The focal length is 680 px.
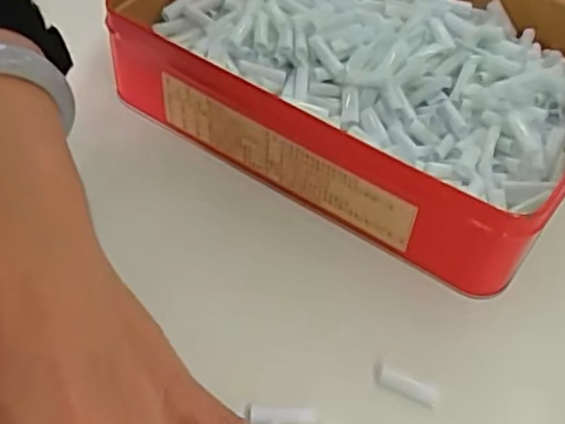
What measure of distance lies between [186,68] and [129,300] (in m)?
0.14

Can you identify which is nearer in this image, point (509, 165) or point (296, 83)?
point (509, 165)

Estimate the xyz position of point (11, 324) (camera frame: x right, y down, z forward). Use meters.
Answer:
(-0.082, 0.034, 0.209)

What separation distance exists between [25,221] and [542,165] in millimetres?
235

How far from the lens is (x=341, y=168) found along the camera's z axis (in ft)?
1.03

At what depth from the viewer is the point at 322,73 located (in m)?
0.38

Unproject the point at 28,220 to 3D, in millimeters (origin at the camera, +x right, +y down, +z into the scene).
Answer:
(-80, 3, 222)

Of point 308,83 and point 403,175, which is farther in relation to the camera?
point 308,83

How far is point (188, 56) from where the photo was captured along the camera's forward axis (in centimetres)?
33.6

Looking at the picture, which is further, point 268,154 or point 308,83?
point 308,83

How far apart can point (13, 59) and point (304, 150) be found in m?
0.13

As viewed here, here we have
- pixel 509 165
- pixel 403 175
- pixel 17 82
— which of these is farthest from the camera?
pixel 509 165

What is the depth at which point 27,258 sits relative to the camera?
0.22 meters

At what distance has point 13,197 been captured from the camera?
22.3 cm

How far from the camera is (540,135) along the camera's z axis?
0.34m

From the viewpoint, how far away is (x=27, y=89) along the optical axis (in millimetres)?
248

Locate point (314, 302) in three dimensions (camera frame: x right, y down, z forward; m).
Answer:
(0.017, 0.049, 0.365)

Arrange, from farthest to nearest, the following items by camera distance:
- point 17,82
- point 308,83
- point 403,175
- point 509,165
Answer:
point 308,83, point 509,165, point 403,175, point 17,82

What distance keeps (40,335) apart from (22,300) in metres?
0.01

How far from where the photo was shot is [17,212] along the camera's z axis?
8.72 inches

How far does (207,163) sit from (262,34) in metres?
0.08

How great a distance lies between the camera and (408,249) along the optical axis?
12.66 inches

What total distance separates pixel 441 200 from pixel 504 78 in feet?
0.37
